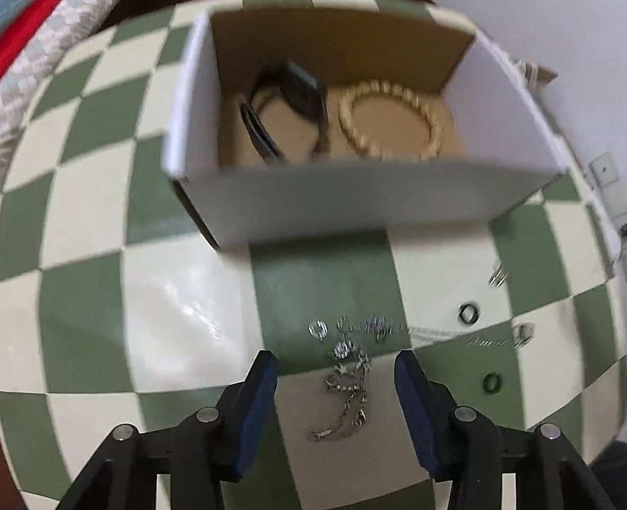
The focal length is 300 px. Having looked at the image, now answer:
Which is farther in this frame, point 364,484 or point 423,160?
point 364,484

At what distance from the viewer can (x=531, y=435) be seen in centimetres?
5.8

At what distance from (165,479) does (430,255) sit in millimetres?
199

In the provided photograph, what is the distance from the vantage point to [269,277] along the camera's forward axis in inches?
5.97

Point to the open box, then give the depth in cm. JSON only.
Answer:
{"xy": [357, 202], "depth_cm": 12.7}

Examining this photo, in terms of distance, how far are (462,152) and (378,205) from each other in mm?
111

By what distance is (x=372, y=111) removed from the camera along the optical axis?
19.0cm

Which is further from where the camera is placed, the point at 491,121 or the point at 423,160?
the point at 491,121

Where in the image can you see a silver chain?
(345,387)

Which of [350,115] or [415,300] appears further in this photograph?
[350,115]

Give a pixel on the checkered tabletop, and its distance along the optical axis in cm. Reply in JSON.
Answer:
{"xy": [89, 299], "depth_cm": 13.7}

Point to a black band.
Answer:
(284,109)

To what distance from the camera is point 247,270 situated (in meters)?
0.152

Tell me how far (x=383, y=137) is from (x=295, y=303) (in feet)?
0.398

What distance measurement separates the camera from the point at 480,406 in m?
0.140

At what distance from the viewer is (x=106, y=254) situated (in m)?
0.146

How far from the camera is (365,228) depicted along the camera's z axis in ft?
0.525

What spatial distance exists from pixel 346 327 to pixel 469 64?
0.199m

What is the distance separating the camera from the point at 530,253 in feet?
0.573

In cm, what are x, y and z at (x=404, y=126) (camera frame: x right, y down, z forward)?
(6.2, -9.1, 18.9)

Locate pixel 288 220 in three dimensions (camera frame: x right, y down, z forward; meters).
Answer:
(-0.011, -0.016, 0.135)
